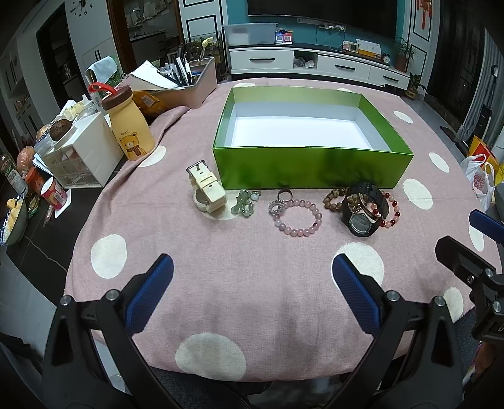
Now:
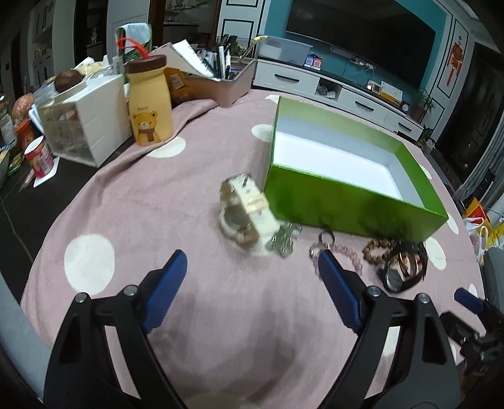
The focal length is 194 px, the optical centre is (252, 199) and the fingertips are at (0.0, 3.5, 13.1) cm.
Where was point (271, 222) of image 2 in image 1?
[219, 191]
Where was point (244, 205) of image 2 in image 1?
[199, 183]
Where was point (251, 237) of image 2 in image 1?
[212, 206]
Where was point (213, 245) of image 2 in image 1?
[192, 220]
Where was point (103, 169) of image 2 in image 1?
[107, 187]
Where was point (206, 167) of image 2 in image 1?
[183, 164]
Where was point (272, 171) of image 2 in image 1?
[220, 153]
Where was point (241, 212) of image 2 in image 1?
[200, 189]
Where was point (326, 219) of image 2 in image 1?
[283, 180]
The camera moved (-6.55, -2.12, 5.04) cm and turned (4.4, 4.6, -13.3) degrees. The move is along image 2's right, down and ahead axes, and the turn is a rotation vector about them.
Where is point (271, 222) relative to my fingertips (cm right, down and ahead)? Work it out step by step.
Same point in image 1: (219, 191)
Lens distortion: small
Corrected for the turn = (219, 191) rotated by (-4.4, -4.6, 13.3) degrees = (204, 196)
Parallax in x = 204 - 271 = -67 px
Pixels from centre = 204 - 252 = -48 px
Depth = (focal length * move right - pixels from centre * move ahead) / parallax = (194 * (-6.55) - (-48) * 5.04) / (-67) = (-1270.7 - (-241.92)) / (-67) = -1028.78 / (-67) = 15.4 cm
Right of the camera = (x - centre x) * depth / focal length = (271 - 252) * 15.4 / 194 = 1.5 cm
Down from the camera = (y - centre y) * depth / focal length = (222 - 199) * 15.4 / 194 = 1.8 cm
Offset = (right, down, depth) - fingertips = (1.5, 1.8, 15.4) - (0.0, 3.5, 13.1) = (1.5, -1.7, 2.3) cm
Between the fingers? no
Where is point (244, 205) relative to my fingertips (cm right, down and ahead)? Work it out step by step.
Same point in image 1: (199, 183)
Lens distortion: small
Corrected for the turn = (199, 183) rotated by (-4.4, -4.6, 13.3) degrees = (186, 184)
Parallax in x = 186 - 244 = -58 px
Pixels from centre = 186 - 252 = -66 px
Depth = (focal length * move right - pixels from centre * move ahead) / parallax = (194 * (-6.55) - (-66) * 5.04) / (-58) = (-1270.7 - (-332.64)) / (-58) = -938.06 / (-58) = 16.2 cm
Right of the camera = (x - centre x) * depth / focal length = (244 - 252) * 16.2 / 194 = -0.7 cm
Down from the camera = (y - centre y) * depth / focal length = (205 - 199) * 16.2 / 194 = 0.5 cm
Offset = (right, down, depth) - fingertips = (-0.7, 0.5, 16.2) - (0.0, 3.5, 13.1) = (-0.7, -3.0, 3.1) cm
Between the fingers? no
